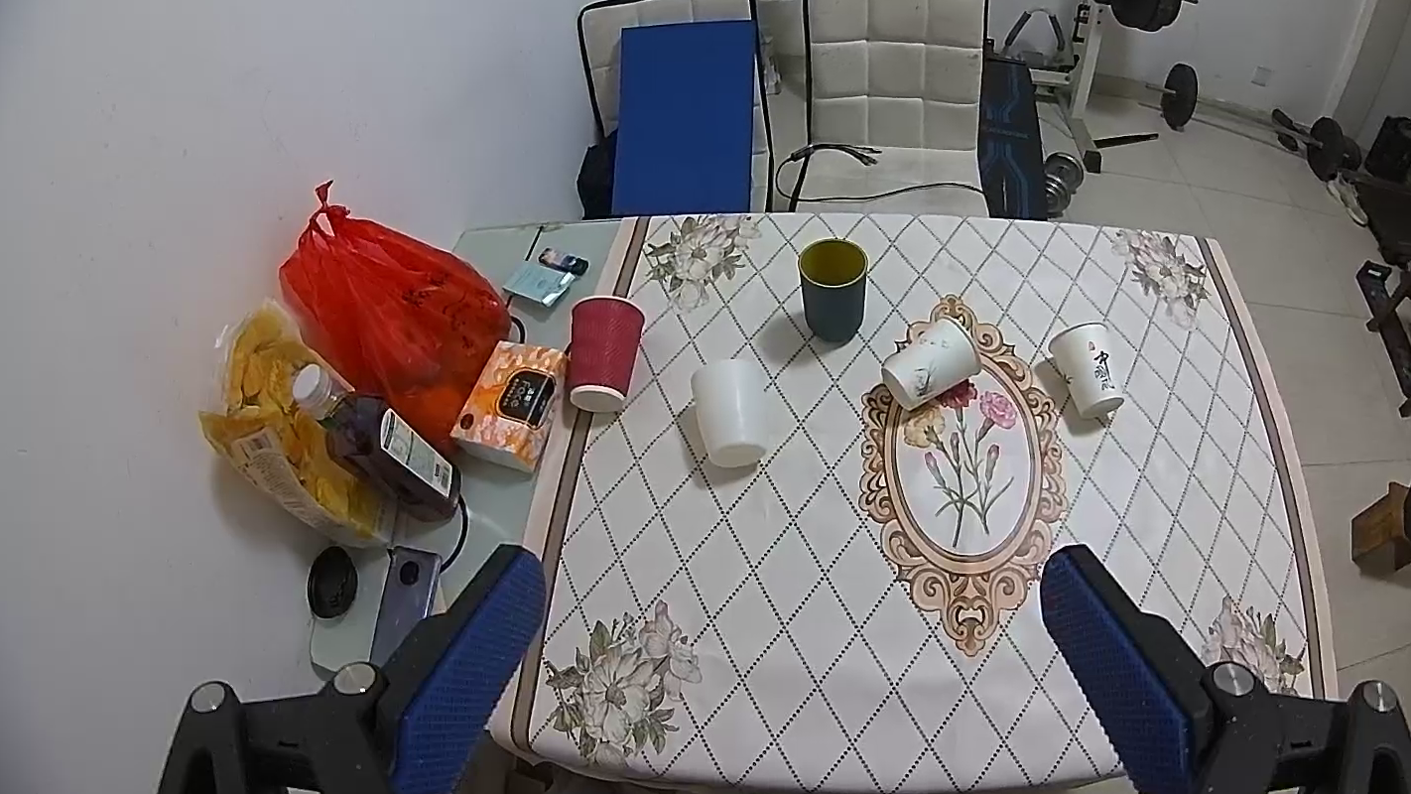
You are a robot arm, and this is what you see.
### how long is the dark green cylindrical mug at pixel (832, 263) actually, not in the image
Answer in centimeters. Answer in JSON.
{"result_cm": 12.0}

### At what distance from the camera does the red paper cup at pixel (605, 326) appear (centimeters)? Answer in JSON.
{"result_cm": 66.6}

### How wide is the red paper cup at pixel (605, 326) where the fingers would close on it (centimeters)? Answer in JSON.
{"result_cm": 7.5}

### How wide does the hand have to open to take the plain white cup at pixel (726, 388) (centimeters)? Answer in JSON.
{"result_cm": 7.0}

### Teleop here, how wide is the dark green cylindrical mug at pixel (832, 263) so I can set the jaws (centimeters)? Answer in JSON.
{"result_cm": 6.6}

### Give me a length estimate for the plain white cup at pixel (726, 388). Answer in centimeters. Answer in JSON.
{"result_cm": 10.7}

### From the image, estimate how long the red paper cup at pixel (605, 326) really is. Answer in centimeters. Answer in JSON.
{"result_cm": 13.3}

